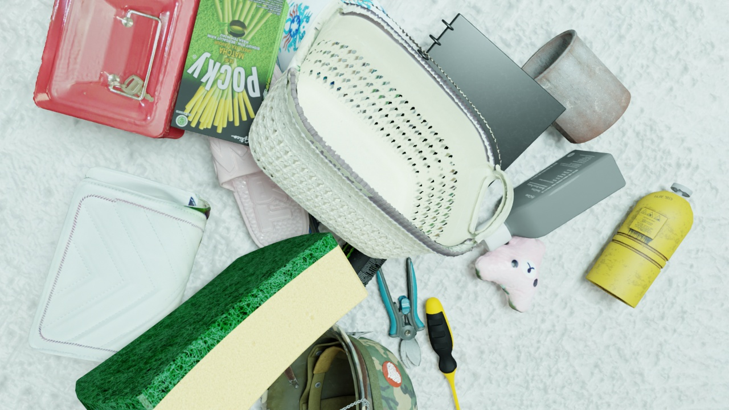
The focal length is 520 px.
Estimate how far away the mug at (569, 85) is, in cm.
63.0
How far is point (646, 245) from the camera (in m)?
0.642
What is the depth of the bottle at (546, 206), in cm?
64.4
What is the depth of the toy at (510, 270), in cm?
67.1
